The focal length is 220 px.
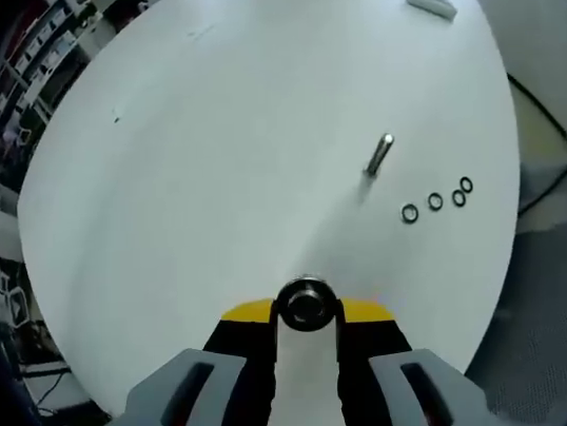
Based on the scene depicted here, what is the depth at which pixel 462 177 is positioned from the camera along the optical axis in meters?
0.18

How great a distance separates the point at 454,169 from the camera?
0.601ft

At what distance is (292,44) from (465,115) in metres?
0.26

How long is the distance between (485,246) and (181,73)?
46.5 centimetres

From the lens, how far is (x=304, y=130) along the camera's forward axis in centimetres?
21.6

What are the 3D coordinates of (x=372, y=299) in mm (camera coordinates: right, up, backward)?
(74, -75, -170)

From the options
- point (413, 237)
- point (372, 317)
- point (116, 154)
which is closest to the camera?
point (372, 317)

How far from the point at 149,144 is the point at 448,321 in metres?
0.39

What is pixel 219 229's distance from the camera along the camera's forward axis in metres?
0.20

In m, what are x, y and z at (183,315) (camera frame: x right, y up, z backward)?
(-0.100, -0.102, -0.189)

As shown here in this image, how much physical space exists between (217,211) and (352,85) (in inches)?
8.10

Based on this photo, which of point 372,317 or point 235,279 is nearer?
point 372,317

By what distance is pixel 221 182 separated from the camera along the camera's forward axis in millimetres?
214

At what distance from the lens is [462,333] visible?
144 mm

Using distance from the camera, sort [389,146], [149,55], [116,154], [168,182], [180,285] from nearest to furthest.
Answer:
1. [389,146]
2. [180,285]
3. [168,182]
4. [116,154]
5. [149,55]

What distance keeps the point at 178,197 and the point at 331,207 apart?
0.16 meters

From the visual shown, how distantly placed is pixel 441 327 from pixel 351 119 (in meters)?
0.23

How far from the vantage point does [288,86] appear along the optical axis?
0.23 m

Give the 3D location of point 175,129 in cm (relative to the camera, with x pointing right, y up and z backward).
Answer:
(-13.8, 10.2, -24.3)

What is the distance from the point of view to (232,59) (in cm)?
26.3

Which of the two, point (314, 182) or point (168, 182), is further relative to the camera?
point (168, 182)

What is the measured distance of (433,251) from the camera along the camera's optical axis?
0.17 m

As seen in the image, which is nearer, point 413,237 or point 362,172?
point 413,237
